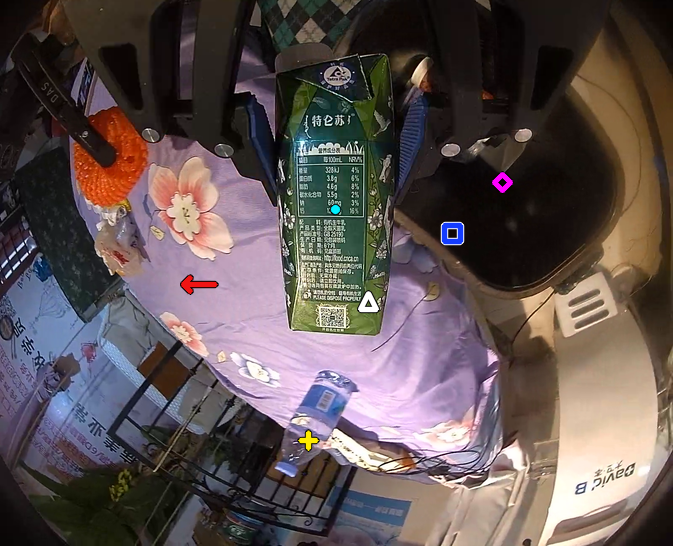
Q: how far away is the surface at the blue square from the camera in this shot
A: ~250mm
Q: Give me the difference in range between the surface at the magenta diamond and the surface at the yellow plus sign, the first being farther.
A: ~72mm
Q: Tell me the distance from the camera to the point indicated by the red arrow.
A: ~417mm
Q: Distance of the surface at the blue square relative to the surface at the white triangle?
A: ~180mm
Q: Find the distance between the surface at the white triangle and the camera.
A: ~115mm
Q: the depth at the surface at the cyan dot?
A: ~97mm
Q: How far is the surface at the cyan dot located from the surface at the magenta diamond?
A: ~443mm
